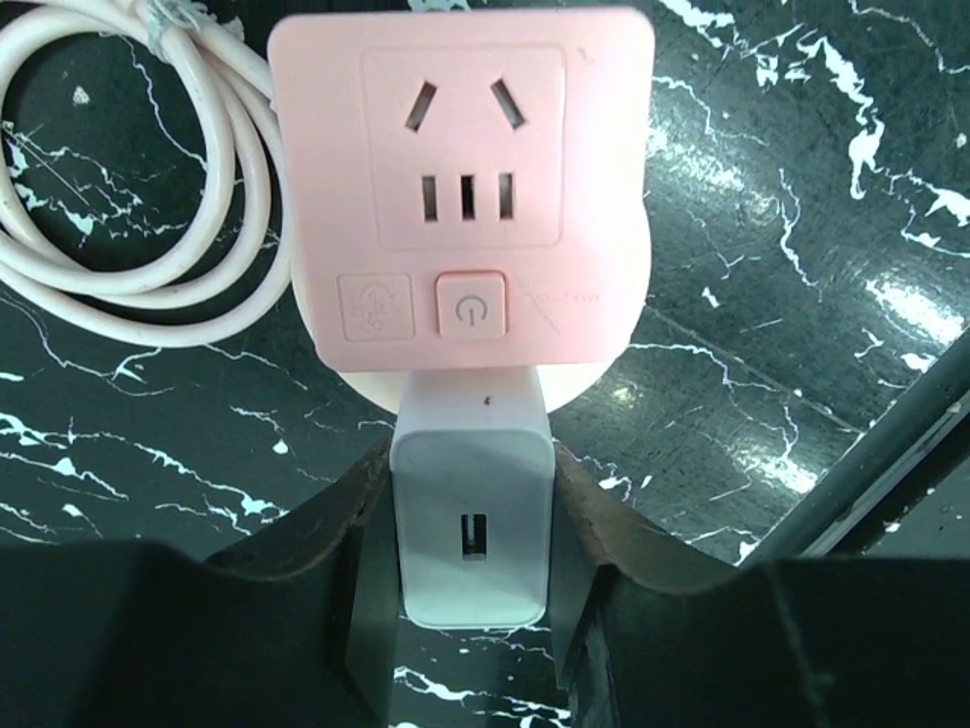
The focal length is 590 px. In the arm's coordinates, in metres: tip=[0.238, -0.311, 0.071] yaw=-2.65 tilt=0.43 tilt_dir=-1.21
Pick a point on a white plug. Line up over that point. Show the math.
White plug: at (467, 524)
Where the gripper would land: (479, 446)
Offset right in the picture ≈ -0.004 m
Offset up in the picture ≈ 0.003 m
Picture right, in the arm's axes = (cos(yaw), sin(yaw)) = (cos(-2.65), sin(-2.65)) = (-0.882, -0.472)
Picture up, in the arm's axes = (-sin(yaw), cos(yaw)) = (0.472, -0.882)
Move = offset right * picture right + offset up * picture up = -0.004 * (-0.882, -0.472) + 0.003 * (0.472, -0.882) = (0.005, -0.001) m
Target = tip + move = (0.238, -0.311) + (0.005, -0.001) = (0.243, -0.312) m
Distance to move = sqrt(0.005^2 + (-0.001)^2) = 0.005 m
Lined up already (within 0.02 m)? 0.005 < 0.02, so yes
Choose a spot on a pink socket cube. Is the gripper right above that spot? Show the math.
Pink socket cube: at (463, 169)
Where the gripper would land: (479, 446)
Offset right in the picture ≈ -0.004 m
Offset up in the picture ≈ 0.070 m
Picture right, in the arm's axes = (cos(yaw), sin(yaw)) = (cos(-2.65), sin(-2.65)) = (-0.882, -0.472)
Picture up, in the arm's axes = (-sin(yaw), cos(yaw)) = (0.472, -0.882)
Move = offset right * picture right + offset up * picture up = -0.004 * (-0.882, -0.472) + 0.070 * (0.472, -0.882) = (0.037, -0.060) m
Target = tip + move = (0.238, -0.311) + (0.037, -0.060) = (0.275, -0.371) m
Distance to move = sqrt(0.037^2 + (-0.060)^2) = 0.070 m
Lined up (within 0.02 m)? 0.070 >= 0.02, so no
